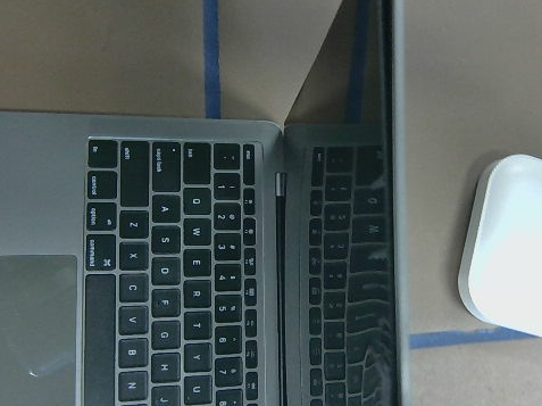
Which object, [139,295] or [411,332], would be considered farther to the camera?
[411,332]

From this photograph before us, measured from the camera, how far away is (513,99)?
0.384m

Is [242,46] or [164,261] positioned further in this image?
[242,46]

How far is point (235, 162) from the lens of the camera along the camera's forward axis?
1.119ft

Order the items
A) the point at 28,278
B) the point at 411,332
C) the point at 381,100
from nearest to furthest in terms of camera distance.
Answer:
1. the point at 381,100
2. the point at 28,278
3. the point at 411,332

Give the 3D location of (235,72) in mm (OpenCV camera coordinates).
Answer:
(-23, -86, 354)

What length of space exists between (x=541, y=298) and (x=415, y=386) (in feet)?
0.344

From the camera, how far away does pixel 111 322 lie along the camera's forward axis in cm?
31.7

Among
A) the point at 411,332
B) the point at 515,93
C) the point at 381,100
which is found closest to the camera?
the point at 381,100

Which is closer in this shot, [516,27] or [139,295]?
[139,295]

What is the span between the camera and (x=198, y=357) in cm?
32.2

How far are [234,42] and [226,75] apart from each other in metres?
0.024

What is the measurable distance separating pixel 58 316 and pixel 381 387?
227mm

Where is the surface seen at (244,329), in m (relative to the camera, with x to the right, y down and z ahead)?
(-0.016, 0.078, 0.328)

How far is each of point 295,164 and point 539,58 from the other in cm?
21.6

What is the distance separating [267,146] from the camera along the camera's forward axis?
34.7 cm

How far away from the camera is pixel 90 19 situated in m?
0.343

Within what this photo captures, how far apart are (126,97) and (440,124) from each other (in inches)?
8.42

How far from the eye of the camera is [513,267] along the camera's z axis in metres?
0.349

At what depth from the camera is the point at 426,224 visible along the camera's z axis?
362mm

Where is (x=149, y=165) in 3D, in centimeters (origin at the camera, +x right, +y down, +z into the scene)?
(-7.5, -2.3, 33.4)

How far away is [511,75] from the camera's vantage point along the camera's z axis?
38.7cm

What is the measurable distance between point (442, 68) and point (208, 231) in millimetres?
204
